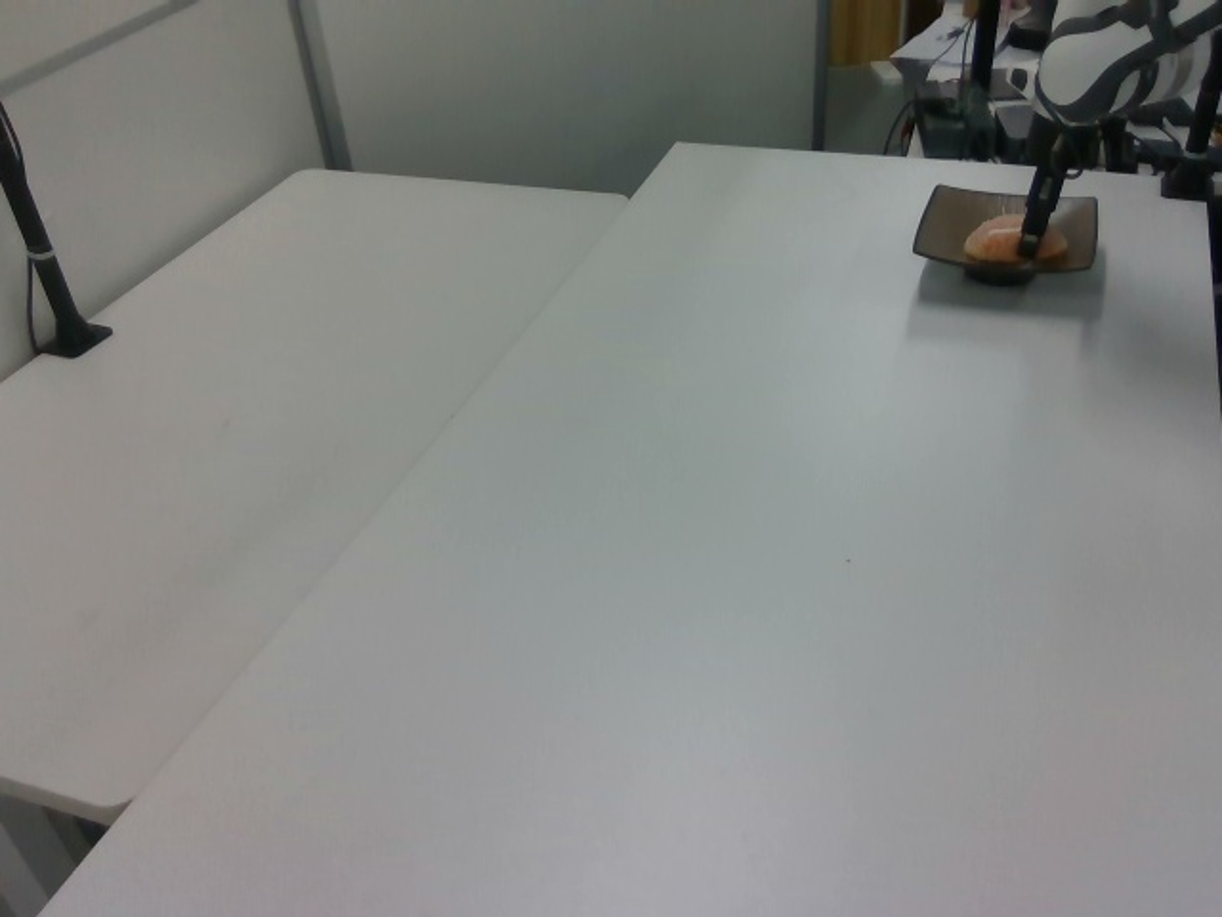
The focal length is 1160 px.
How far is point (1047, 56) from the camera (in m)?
1.18
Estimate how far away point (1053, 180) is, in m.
1.36
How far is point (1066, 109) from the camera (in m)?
1.18
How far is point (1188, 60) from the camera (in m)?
1.17
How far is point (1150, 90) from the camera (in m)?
1.17
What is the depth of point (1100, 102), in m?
1.16
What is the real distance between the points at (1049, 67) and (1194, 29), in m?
0.15
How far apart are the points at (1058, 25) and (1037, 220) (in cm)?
21.9
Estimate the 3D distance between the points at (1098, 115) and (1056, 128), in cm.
17.2
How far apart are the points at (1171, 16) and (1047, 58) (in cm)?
13.8
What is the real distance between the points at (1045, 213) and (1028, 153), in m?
0.07
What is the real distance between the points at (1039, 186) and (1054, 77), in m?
0.21
